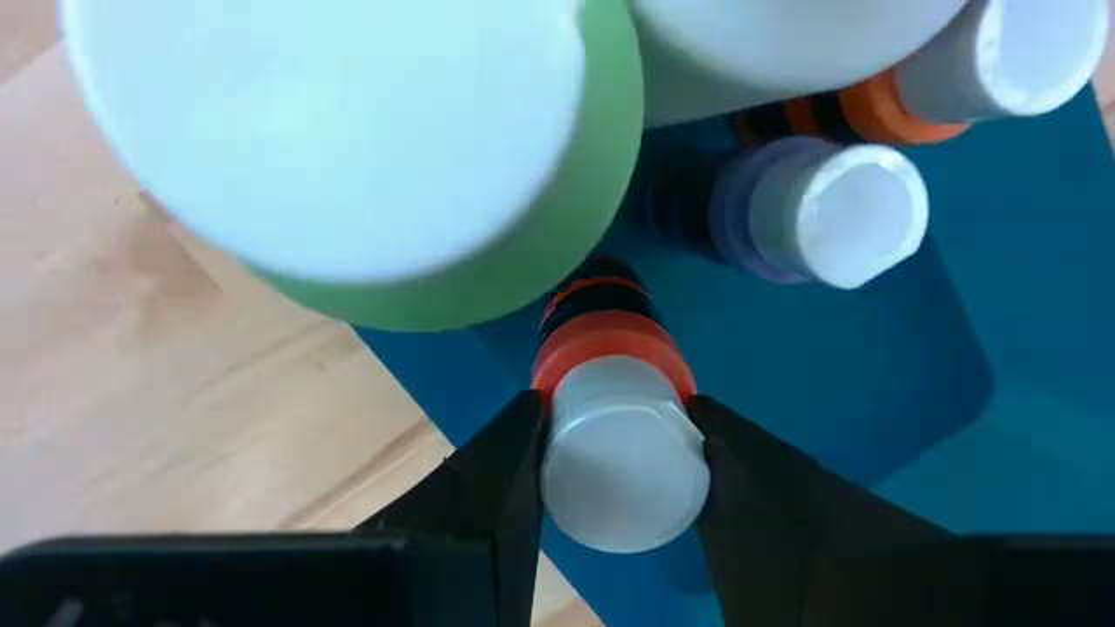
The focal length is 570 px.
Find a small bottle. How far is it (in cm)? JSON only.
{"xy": [804, 215], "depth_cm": 10.2}
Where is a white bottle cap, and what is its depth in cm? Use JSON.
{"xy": [1007, 63], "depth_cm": 10.1}
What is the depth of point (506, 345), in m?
0.207
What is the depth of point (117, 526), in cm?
20.6
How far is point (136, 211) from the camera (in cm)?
18.0
